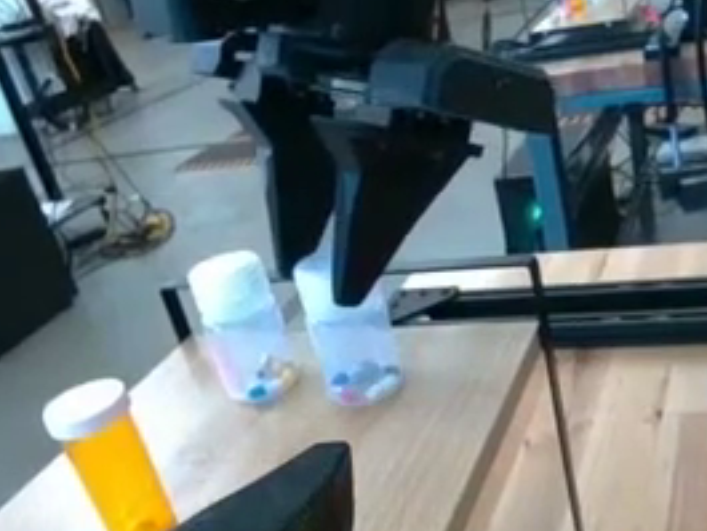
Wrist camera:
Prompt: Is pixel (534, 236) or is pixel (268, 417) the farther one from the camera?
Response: pixel (534, 236)

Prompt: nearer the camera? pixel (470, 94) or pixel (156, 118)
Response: pixel (470, 94)

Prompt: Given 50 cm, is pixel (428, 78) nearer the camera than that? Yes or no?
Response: Yes.

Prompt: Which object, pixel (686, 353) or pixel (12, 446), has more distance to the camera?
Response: pixel (12, 446)

